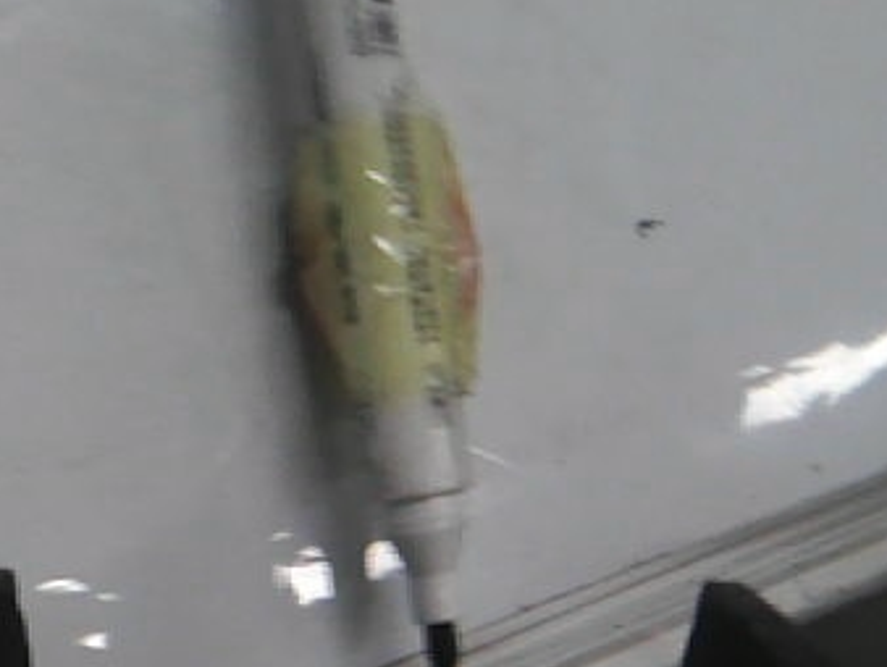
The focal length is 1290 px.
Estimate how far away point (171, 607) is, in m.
0.195
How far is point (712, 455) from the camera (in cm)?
22.7
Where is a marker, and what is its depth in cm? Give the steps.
Location: (384, 227)
Endpoints: (299, 265), (470, 222)
Apparent span = √((470 − 299)² + (265 − 222)²) = 176 px
True span ≈ 2.6 cm
Depth = focal length × true span / apparent span = 1290 × 2.6 / 176 = 19.1 cm
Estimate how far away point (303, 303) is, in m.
0.206
